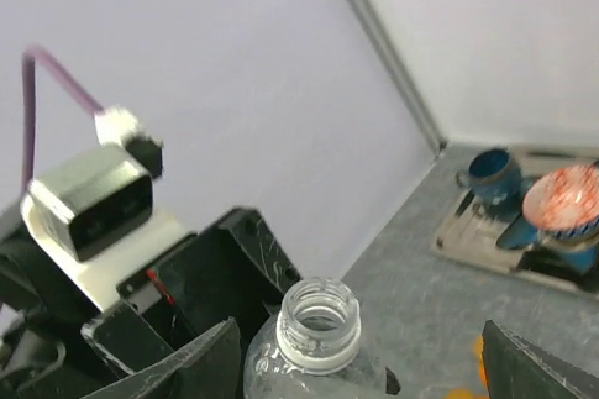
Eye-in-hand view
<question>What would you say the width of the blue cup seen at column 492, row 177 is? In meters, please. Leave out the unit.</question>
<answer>0.081</answer>
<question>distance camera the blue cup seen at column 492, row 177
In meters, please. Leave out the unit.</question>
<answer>0.763</answer>
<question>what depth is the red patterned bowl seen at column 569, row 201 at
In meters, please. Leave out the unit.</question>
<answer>0.694</answer>
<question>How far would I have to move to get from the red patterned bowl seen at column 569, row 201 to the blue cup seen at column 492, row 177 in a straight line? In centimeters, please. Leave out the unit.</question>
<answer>12.7</answer>
